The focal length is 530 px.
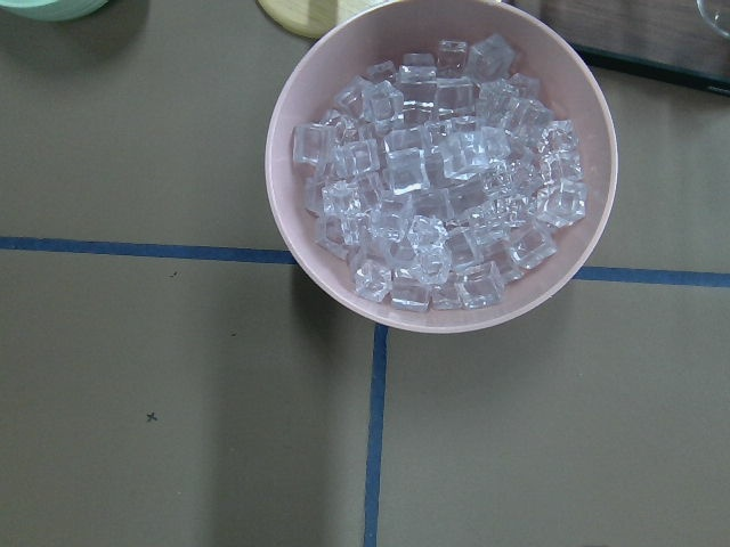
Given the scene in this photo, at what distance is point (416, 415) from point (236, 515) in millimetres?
150

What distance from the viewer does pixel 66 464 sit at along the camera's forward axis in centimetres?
39.1

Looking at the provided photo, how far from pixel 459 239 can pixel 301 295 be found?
0.427 feet

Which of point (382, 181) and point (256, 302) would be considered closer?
point (382, 181)

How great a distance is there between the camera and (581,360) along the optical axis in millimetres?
386

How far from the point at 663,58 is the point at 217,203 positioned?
35.6 cm

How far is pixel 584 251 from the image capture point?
29.7cm

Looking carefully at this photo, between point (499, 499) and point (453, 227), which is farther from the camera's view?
point (499, 499)

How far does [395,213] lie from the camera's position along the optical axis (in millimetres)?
338

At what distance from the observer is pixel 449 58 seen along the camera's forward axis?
34.5cm

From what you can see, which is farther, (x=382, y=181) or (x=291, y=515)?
(x=291, y=515)

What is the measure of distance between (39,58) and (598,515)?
1.817 feet

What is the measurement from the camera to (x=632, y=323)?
387 millimetres

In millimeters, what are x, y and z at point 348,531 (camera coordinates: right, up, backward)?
(-13, -187, -379)

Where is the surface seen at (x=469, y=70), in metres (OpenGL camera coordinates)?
(0.067, 0.131, -0.342)

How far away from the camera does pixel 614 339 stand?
38.7 cm

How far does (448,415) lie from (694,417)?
176 millimetres

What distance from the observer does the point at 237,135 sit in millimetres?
412

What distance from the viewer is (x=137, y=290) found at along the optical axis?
0.403 m

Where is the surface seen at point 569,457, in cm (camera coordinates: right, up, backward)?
(14.6, -13.4, -37.9)

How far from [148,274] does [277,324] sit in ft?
0.351
